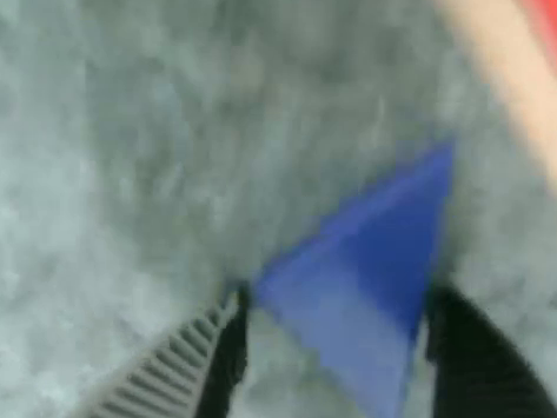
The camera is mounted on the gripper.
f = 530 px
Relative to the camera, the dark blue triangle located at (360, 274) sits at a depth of 10 centimetres.
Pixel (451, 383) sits 9 centimetres from the camera.
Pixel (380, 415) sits 12 centimetres from the camera.
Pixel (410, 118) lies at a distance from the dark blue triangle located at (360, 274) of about 3 centimetres.
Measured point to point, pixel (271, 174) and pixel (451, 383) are 5 centimetres apart.
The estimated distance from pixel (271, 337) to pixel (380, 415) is 3 centimetres.
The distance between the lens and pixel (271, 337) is 11 centimetres.
